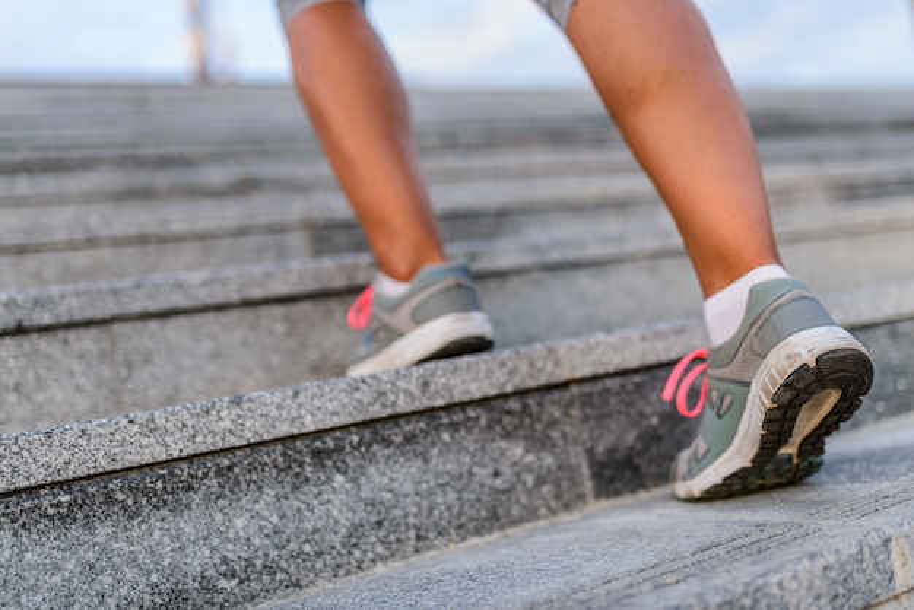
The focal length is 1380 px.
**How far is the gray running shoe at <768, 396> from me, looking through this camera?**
42.2 in

